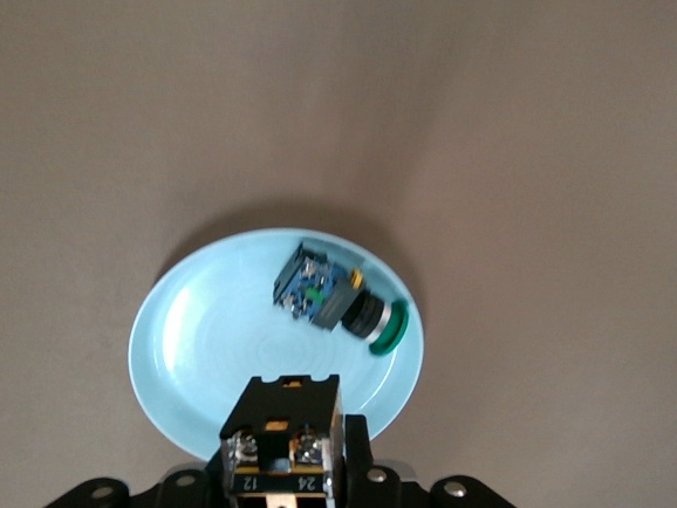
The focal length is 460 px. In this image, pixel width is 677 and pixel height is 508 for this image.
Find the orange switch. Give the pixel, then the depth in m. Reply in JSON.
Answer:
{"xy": [281, 441], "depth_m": 0.108}

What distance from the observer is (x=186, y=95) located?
23.5 cm

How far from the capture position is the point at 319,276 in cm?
25.2

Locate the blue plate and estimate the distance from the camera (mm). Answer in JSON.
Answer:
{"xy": [185, 348], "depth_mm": 289}

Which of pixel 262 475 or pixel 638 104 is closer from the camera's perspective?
pixel 262 475

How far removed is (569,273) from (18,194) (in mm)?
341

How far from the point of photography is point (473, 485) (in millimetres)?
109

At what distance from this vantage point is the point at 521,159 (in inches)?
10.76

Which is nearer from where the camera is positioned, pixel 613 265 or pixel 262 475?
pixel 262 475

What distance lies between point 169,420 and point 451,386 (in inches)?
7.92

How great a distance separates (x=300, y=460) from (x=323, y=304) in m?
0.147

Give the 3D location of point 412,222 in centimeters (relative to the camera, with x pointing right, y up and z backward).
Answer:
(4.5, 1.9, -28.0)

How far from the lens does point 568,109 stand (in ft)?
0.871

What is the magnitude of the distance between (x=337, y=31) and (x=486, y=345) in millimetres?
227

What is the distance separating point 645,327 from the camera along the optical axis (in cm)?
33.7

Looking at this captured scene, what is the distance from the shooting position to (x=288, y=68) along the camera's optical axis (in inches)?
9.33

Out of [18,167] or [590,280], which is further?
[590,280]

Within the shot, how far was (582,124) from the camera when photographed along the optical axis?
0.886 feet

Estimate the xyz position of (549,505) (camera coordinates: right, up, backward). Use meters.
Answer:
(0.192, -0.228, -0.404)
